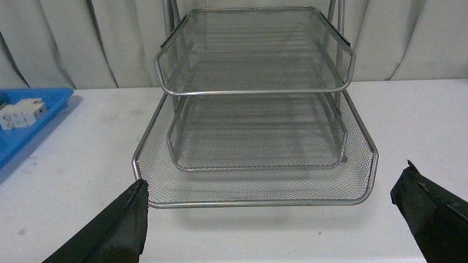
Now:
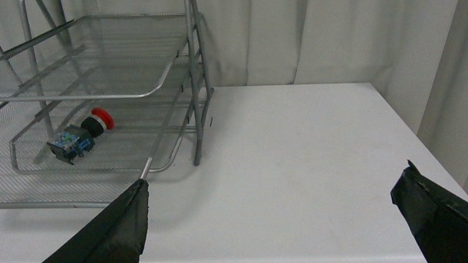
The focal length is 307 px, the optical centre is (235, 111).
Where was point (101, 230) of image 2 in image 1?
on the gripper
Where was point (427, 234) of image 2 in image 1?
on the gripper
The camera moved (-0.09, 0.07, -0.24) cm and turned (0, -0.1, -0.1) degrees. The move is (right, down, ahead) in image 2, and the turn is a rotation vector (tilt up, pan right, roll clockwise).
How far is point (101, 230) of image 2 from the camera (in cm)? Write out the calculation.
In image 1: it moves with the camera, so can't triangulate
Estimated depth: about 7.5 cm
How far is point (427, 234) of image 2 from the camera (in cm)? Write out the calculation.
In image 1: it moves with the camera, so can't triangulate
Estimated depth: about 8.6 cm
